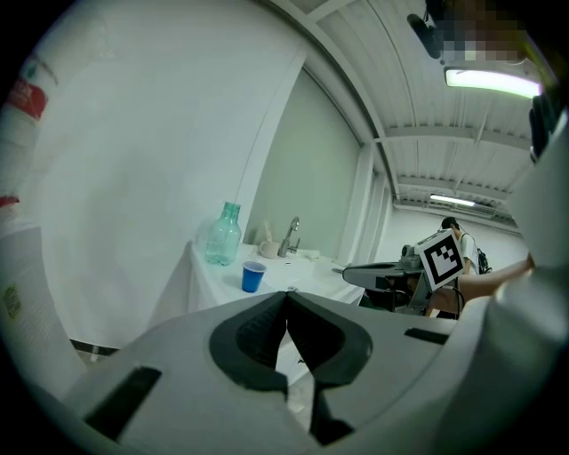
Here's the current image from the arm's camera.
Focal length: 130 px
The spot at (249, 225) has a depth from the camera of 854 millimetres.
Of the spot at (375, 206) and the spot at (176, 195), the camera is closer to the spot at (176, 195).
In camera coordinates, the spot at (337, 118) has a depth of 1350 millimetres.
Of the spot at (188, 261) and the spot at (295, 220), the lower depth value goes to the spot at (188, 261).
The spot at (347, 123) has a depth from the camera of 1517 millimetres.
